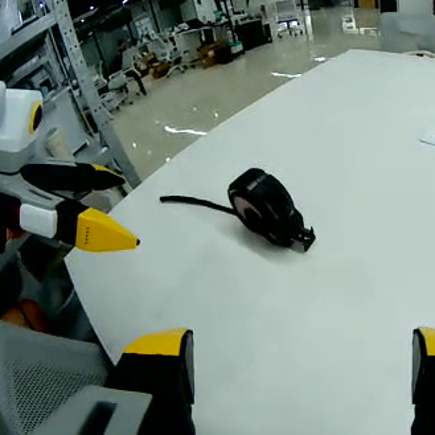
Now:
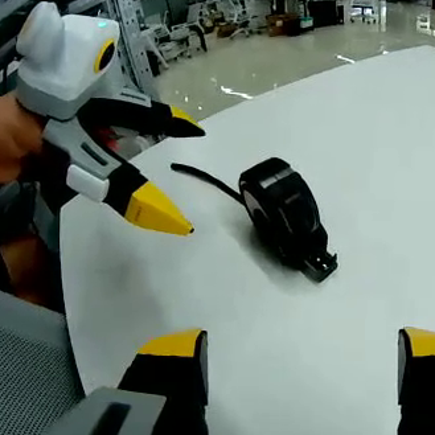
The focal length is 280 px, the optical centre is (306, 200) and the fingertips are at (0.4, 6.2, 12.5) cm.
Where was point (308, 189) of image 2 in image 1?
[281, 185]
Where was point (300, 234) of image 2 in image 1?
[284, 219]
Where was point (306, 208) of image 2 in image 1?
[283, 198]
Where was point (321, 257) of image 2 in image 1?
[302, 233]
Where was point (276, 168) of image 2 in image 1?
[255, 175]
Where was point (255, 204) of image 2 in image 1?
[246, 204]
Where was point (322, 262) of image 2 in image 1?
[303, 236]
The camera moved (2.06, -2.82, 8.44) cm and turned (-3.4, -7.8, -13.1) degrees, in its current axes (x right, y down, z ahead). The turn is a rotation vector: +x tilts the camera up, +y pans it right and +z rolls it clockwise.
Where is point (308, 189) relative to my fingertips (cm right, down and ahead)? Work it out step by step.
Match in image 1: (281, 185)
Lens distortion: small
Without the rotation = (281, 185) rotated by (3.4, 7.8, 13.1) degrees = (325, 167)
Parallax in y = 167 - 189 = -22 px
Pixels from centre = 167 - 200 = -33 px
Depth = (focal length * move down - pixels from centre * move ahead) / parallax = (280 * (-2.82) - (-33) * 8.44) / (-22) = (-789.6 - (-278.52)) / (-22) = -511.08 / (-22) = 23.2 cm
Right of the camera = (x - centre x) * depth / focal length = (308 - 306) * 23.2 / 280 = 0.2 cm
Down from the camera = (y - centre y) * depth / focal length = (189 - 200) * 23.2 / 280 = -0.9 cm
Offset = (right, down, depth) - fingertips = (0.2, -0.9, 23.2) - (0.4, 6.2, 12.5) = (-0.2, -7.1, 10.7) cm
Would the fingertips close on that exact spot? no
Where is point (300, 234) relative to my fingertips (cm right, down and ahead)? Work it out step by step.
Match in image 1: (284, 219)
Lens distortion: small
Without the rotation = (284, 219) rotated by (3.4, 7.8, 13.1) degrees = (320, 201)
Parallax in y = 201 - 234 = -33 px
Pixels from centre = 201 - 200 = 1 px
Depth = (focal length * move down - pixels from centre * move ahead) / parallax = (280 * (-2.82) - 1 * 8.44) / (-33) = (-789.6 - 8.44) / (-33) = -798.04 / (-33) = 24.2 cm
Right of the camera = (x - centre x) * depth / focal length = (300 - 306) * 24.2 / 280 = -0.5 cm
Down from the camera = (y - centre y) * depth / focal length = (234 - 200) * 24.2 / 280 = 2.9 cm
Offset = (right, down, depth) - fingertips = (-0.5, 2.9, 24.2) - (0.4, 6.2, 12.5) = (-0.9, -3.3, 11.7) cm
Would the fingertips close on that exact spot? no
